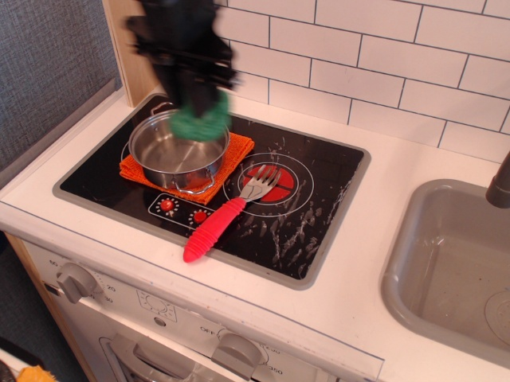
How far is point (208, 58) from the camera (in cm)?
33.7
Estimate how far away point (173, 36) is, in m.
0.34
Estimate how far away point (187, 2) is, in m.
0.33
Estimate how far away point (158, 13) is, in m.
0.33
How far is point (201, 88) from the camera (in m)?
0.36
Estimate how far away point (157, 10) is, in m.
0.33
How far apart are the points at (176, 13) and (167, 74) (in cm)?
6.3
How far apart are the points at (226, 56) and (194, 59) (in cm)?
3.4
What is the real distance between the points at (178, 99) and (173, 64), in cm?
3.5
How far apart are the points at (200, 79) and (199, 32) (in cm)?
3.4
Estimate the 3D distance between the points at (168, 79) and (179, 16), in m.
0.07
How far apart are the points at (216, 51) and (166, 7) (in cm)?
4.3
